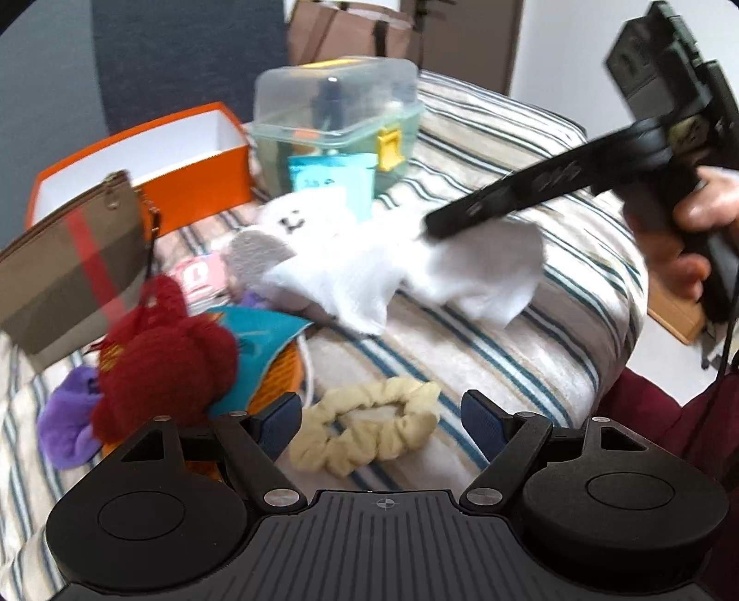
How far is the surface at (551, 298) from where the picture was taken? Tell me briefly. The surface at (551, 298) is at a depth of 26.7 cm.
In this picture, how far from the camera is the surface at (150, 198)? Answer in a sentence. The z-distance from the camera to the surface at (150, 198) is 32.4 cm.
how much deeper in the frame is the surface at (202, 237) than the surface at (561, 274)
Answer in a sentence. From the camera, the surface at (202, 237) is more distant than the surface at (561, 274) by 9.1 cm.
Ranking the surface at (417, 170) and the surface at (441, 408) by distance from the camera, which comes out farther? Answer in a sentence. Looking at the surface at (417, 170) and the surface at (441, 408), the one further back is the surface at (417, 170).
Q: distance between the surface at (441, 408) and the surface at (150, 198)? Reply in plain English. Straight-line distance, the surface at (441, 408) to the surface at (150, 198): 38.5 cm.
